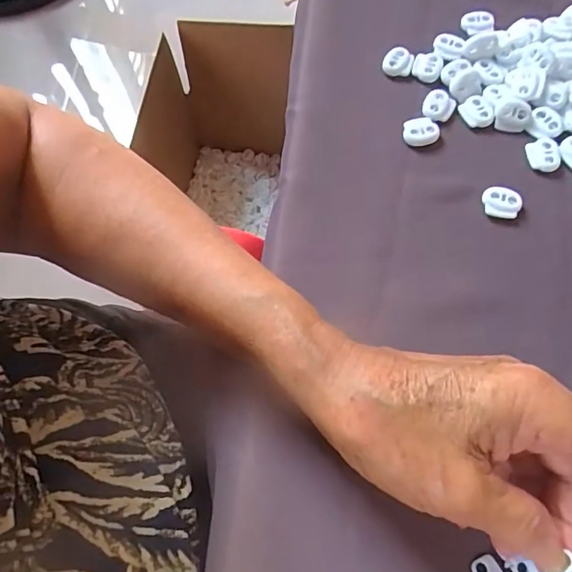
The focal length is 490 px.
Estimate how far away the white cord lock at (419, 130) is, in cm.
31.2
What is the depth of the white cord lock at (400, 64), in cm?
33.3
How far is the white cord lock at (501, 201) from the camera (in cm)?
29.2
